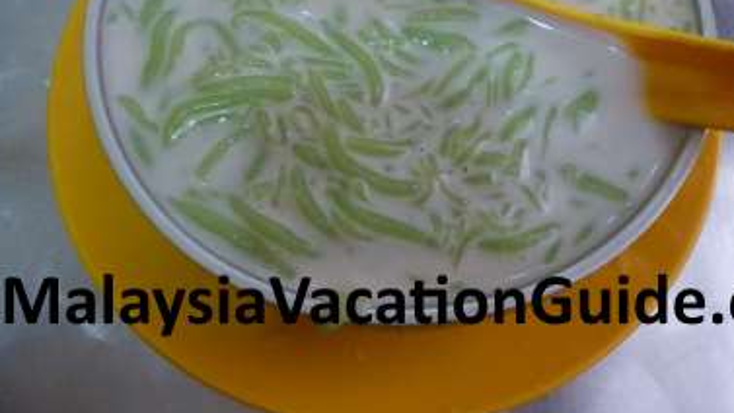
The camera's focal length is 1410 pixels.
Q1. Looking at this photo, what's the depth of the dessert in bowl (inches)? Leave out the unit.
A1. 13.3

Q2. Is point (x=442, y=49) nearer than 5.7 inches to the camera or not? (Y/N)
A2. N

Q3. Which of point (x=302, y=287) and point (x=26, y=275) is at the greater distance from the camera?
A3. point (x=26, y=275)

Q4. Is point (x=259, y=0) at less than 30 inches from the camera? (Y/N)
A4. Y

Q5. How far off is the dessert in bowl at pixel (x=390, y=57) from point (x=302, y=287) (inches)? Leave out the unit.
A5. 2.4

Q6. Distance from point (x=26, y=275) to point (x=259, y=0) (inches)? Leave out the unit.
A6. 4.4

